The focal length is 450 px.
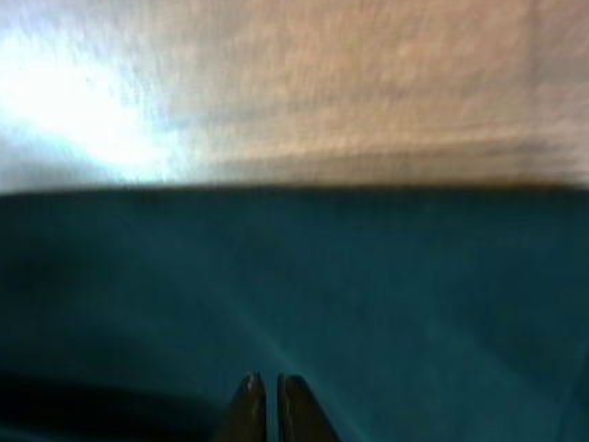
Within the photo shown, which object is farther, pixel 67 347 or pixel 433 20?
pixel 67 347

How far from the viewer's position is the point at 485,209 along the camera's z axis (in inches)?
6.27

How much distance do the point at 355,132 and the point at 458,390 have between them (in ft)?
0.34

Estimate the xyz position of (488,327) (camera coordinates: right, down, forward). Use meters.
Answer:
(0.071, 0.039, 0.165)

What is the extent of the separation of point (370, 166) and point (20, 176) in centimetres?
15.8

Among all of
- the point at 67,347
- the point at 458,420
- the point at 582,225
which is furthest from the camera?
the point at 67,347

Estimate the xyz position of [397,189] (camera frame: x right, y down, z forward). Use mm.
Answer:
(37, -12, 165)

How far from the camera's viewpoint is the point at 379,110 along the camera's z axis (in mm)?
162

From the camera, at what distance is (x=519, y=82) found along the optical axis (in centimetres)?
15.1

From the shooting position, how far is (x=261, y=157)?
0.573ft

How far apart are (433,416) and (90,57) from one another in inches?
7.87

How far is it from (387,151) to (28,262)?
0.17m

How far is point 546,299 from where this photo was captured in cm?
15.9

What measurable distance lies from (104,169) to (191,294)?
6.6cm

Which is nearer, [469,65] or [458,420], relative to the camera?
[469,65]

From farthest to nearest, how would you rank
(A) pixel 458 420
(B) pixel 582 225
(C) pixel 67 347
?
(C) pixel 67 347 → (A) pixel 458 420 → (B) pixel 582 225

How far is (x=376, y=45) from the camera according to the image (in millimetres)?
158

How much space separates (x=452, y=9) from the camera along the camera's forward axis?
0.15m

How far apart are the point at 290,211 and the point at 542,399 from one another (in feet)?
0.38

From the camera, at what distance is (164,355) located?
0.20 meters

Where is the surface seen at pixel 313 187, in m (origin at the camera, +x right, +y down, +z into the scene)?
(0.007, -0.013, 0.172)

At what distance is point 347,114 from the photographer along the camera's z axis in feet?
0.54

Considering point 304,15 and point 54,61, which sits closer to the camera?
point 304,15
